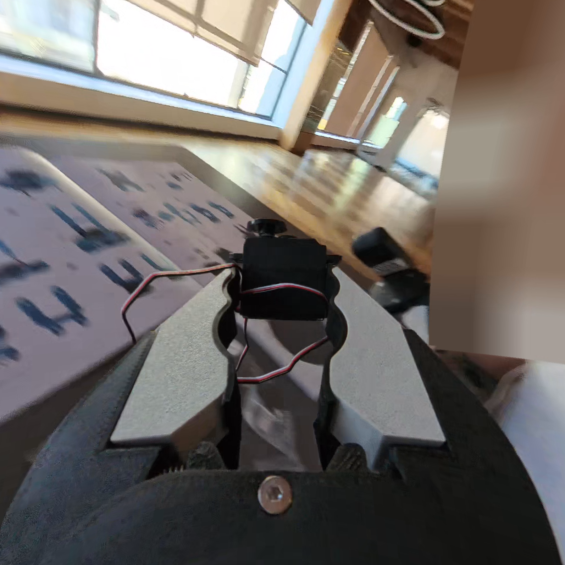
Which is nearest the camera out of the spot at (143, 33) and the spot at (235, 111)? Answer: spot at (143, 33)
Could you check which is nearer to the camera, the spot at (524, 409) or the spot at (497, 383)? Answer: spot at (524, 409)
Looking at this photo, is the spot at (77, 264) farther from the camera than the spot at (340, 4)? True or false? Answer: false
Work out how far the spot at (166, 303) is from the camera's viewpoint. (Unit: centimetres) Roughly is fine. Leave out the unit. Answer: 27
